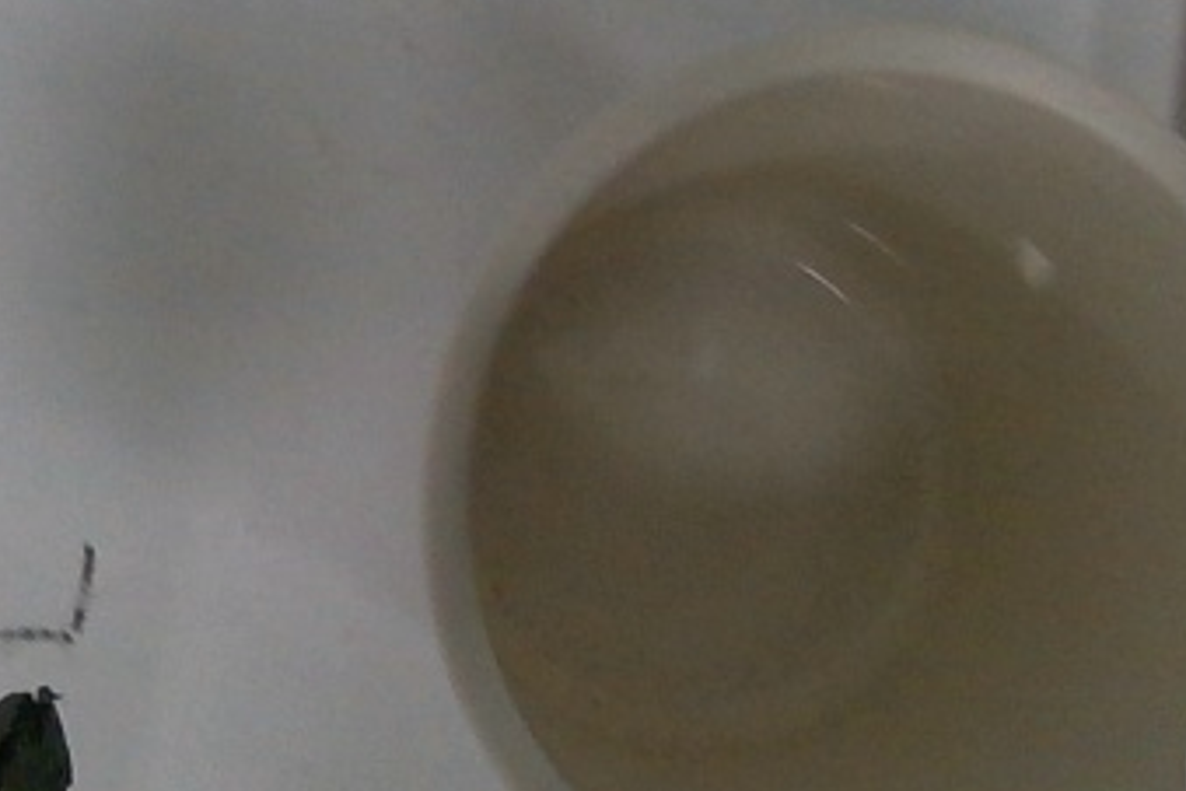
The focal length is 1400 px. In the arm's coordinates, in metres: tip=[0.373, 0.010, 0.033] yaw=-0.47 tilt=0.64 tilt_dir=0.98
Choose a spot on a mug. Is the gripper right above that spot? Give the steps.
Mug: at (883, 439)
Where the gripper would land: (537, 652)
Gap right in the image ~ 0.068 m
Gap up in the image ~ 0.028 m
Image right, in the arm's axes = (cos(yaw), sin(yaw)) = (cos(-0.47), sin(-0.47)) = (0.892, -0.453)
Image up, in the arm's axes = (-sin(yaw), cos(yaw)) = (0.453, 0.892)
Move = gap right * image right + gap up * image up = 0.068 * (0.892, -0.453) + 0.028 * (0.453, 0.892) = (0.073, -0.006) m
Goal = tip + move = (0.373, 0.010) + (0.073, -0.006) = (0.446, 0.004) m
Distance to move = sqrt(0.073**2 + (-0.006)**2) = 0.073 m
Lined up (within 0.02 m)? 0.073 >= 0.02, so no
